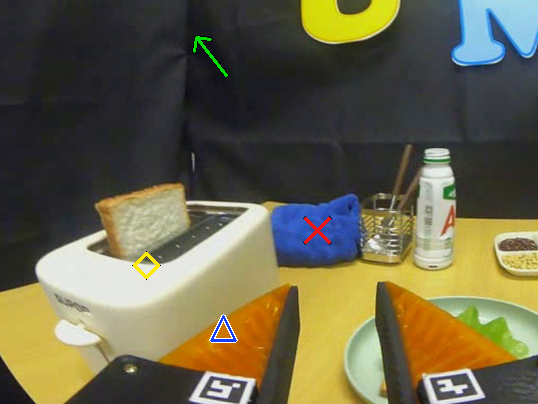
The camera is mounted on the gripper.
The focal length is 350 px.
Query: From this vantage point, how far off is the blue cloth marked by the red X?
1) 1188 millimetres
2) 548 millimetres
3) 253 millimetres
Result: 2) 548 millimetres
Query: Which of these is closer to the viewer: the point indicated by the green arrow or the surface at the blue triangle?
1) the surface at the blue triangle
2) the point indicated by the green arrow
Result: 1) the surface at the blue triangle
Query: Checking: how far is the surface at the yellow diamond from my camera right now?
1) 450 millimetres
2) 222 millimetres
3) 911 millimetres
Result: 2) 222 millimetres
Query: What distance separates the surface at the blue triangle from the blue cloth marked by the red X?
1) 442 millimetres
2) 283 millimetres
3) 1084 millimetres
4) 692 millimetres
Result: 1) 442 millimetres
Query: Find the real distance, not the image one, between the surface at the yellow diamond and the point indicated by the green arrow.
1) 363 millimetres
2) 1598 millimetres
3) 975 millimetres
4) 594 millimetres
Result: 3) 975 millimetres
